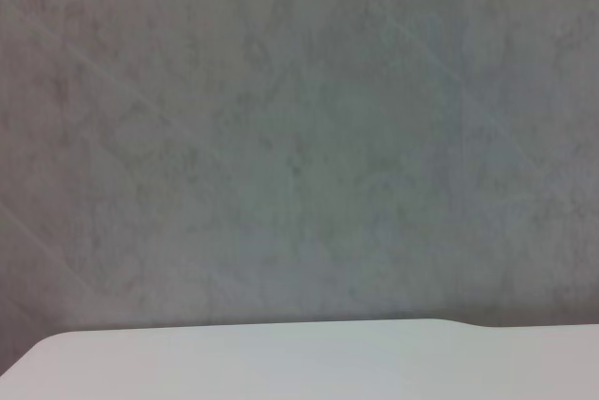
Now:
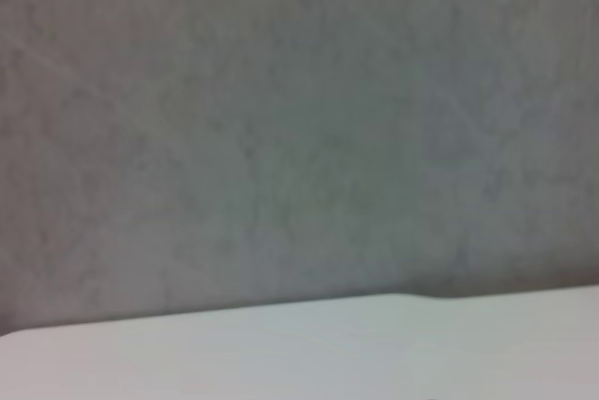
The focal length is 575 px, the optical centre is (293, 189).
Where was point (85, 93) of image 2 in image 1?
[144, 107]
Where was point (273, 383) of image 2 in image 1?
[313, 399]
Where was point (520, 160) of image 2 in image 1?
[569, 190]
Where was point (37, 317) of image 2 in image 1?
[85, 319]
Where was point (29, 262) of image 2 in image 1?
[81, 266]
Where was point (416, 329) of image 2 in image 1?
[458, 354]
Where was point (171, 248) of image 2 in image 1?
[216, 260]
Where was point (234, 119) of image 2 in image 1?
[284, 137]
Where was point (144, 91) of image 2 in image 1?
[199, 107]
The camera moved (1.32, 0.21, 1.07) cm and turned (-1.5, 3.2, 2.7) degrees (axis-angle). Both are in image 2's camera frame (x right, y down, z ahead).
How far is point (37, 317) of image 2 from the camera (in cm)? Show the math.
Match in image 1: (85, 319)
Lens distortion: small
Without the rotation = (85, 319) rotated by (1.5, -3.2, -2.7) degrees = (55, 316)
Parallax in x = 55 - 37 = 18 px
Pixels from centre = 55 - 293 = -238 px
Depth = (focal length · move right - pixels from centre · move ahead) / parallax = (575 · 1.32 - (-238) · 1.07) / 18 = (759 - (-254.66)) / 18 = 1013.66 / 18 = 56.3 cm
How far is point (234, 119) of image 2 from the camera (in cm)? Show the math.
Match in image 1: (284, 137)
Lens distortion: small
Without the rotation = (284, 137) rotated by (1.5, -3.2, -2.7) degrees = (249, 123)
Parallax in x = 249 - 234 = 15 px
Pixels from centre = 249 - 293 = -44 px
Depth = (focal length · move right - pixels from centre · move ahead) / parallax = (575 · 1.32 - (-44) · 1.07) / 15 = (759 - (-47.08)) / 15 = 806.08 / 15 = 53.7 cm
